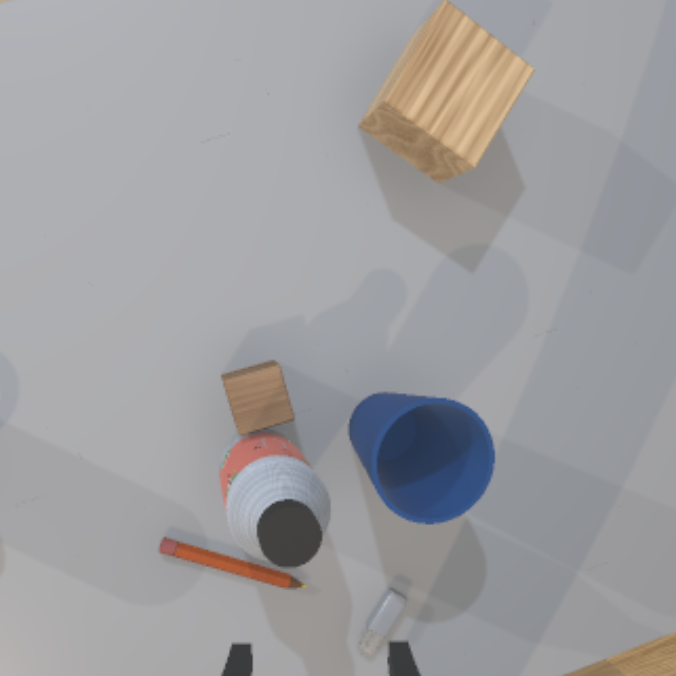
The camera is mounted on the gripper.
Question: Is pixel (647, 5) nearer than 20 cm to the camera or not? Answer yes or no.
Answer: No.

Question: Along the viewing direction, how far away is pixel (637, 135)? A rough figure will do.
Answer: About 50 cm.

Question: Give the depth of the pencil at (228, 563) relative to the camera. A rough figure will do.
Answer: About 45 cm.

